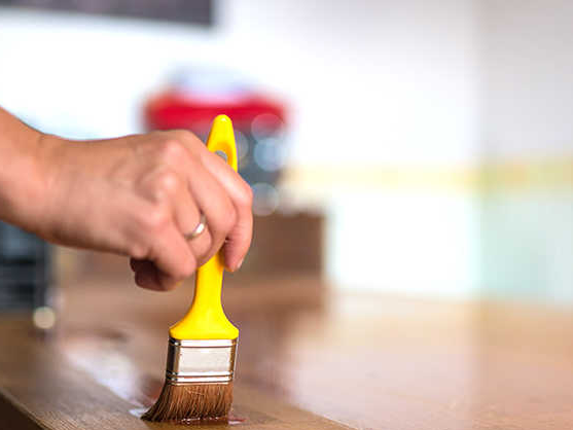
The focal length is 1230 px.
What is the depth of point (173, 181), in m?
0.78
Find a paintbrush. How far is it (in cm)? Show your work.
Position in the image: (202, 333)
Endpoints: (191, 420), (228, 119)
Size in pixels = sqrt((228 - 191)^2 + (420 - 119)^2) = 303 px
Actual size ≈ 20.2 cm
Distance = focal length * actual size / size in pixels = 1230 * 20.2 / 303 = 82.0 cm
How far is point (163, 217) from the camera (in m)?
0.78
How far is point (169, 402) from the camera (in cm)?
80.1
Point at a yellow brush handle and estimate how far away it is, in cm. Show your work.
Position in the image: (212, 270)
Endpoints: (204, 337), (224, 115)
Size in pixels = sqrt((224 - 204)^2 + (337 - 115)^2) = 223 px
Actual size ≈ 15.0 cm
Distance = focal length * actual size / size in pixels = 1230 * 15.0 / 223 = 82.7 cm
